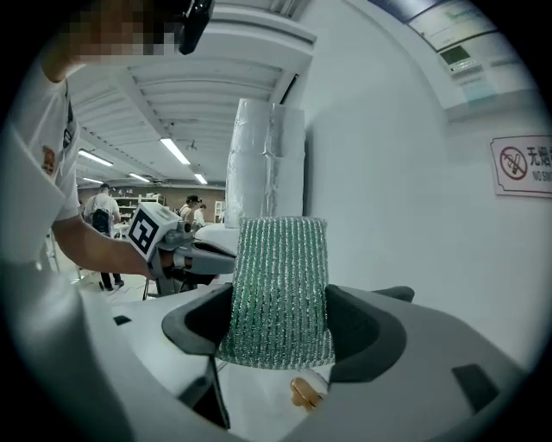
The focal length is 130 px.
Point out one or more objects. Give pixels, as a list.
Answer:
- brass-coloured knob (303, 394)

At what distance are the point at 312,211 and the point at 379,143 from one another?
41.6cm

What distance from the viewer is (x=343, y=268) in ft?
1.416

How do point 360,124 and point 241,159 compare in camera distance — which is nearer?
point 360,124

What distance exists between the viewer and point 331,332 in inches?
2.56

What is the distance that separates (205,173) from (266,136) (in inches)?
175.88

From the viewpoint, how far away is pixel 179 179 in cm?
449.5

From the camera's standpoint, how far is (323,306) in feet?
0.240

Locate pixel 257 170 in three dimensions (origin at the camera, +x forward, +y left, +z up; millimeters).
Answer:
(549, 90, 222)

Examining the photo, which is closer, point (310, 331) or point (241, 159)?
point (310, 331)

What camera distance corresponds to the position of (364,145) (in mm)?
363

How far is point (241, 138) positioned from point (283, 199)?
347mm

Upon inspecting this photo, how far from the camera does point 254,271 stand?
88 mm

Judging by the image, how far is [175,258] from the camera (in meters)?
0.162

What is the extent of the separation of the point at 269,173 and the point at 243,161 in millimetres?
127

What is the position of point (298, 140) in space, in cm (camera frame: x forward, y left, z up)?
(61.3, -10.9, 42.1)

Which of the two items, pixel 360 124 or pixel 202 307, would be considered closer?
pixel 202 307

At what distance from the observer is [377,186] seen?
1.085ft
